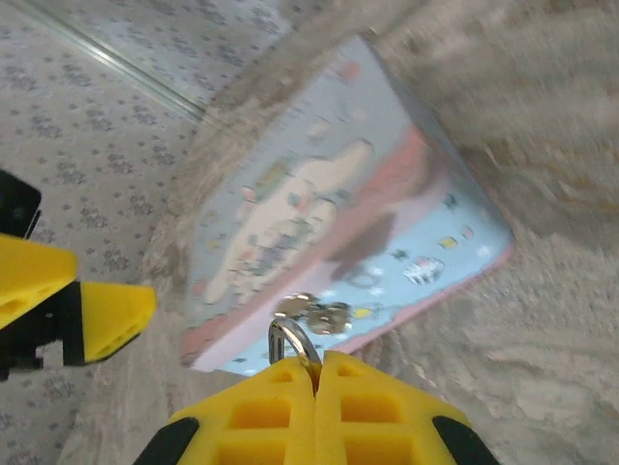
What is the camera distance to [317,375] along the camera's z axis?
0.08m

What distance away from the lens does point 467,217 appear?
14.9 centimetres

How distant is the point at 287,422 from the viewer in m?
0.07

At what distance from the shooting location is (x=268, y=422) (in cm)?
7.3

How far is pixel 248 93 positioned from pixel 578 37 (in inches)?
18.71

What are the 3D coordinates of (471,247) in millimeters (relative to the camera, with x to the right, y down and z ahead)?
(68, 7, 160)

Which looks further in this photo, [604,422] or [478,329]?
[478,329]

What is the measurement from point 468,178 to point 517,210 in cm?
3.2

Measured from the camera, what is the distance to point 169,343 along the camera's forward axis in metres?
0.42

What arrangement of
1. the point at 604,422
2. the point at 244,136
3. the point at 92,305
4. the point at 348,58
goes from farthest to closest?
1. the point at 244,136
2. the point at 92,305
3. the point at 348,58
4. the point at 604,422

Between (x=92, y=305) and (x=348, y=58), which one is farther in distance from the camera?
(x=92, y=305)

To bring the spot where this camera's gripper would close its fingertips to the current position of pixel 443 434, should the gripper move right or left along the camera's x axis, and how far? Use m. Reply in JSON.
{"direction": "right", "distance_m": 0.020}

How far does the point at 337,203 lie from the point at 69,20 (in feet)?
2.45

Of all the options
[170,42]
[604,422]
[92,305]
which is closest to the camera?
[604,422]

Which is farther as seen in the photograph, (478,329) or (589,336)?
(478,329)

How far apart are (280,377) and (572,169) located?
157 millimetres

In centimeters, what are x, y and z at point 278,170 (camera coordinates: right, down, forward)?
(-1.8, -3.4, 20.9)

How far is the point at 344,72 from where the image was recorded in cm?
19.7

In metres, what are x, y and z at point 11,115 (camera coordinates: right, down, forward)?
(-0.495, -0.191, 0.616)

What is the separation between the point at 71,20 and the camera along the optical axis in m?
0.65

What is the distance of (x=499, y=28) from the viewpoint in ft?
0.75

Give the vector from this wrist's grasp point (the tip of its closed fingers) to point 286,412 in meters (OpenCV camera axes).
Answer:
(-0.006, -0.001, -0.022)

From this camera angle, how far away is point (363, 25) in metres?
0.37

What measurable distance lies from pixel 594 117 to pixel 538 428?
132mm

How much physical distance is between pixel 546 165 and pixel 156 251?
57.9 cm

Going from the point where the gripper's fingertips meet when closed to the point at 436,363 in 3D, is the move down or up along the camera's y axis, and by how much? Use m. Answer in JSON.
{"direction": "down", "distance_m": 0.025}

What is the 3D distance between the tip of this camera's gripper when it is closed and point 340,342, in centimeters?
11.4
